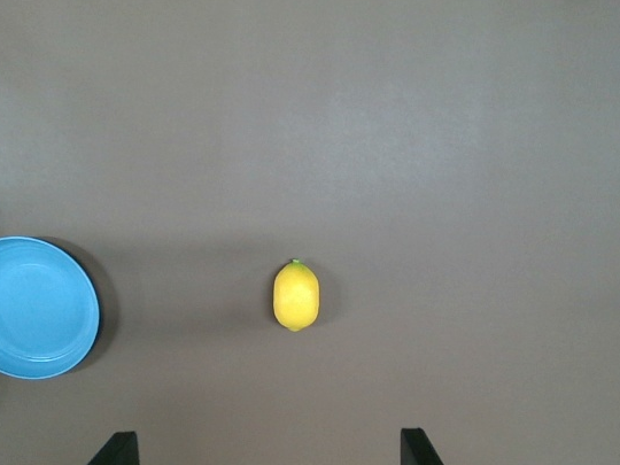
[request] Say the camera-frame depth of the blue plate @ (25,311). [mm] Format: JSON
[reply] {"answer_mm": 615}
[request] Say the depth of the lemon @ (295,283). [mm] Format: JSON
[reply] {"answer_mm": 558}
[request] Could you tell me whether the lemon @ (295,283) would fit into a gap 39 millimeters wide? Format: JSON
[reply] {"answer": false}
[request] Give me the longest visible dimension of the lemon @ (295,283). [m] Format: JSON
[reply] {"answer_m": 0.092}
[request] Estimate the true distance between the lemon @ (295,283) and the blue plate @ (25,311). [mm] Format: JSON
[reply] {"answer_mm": 384}
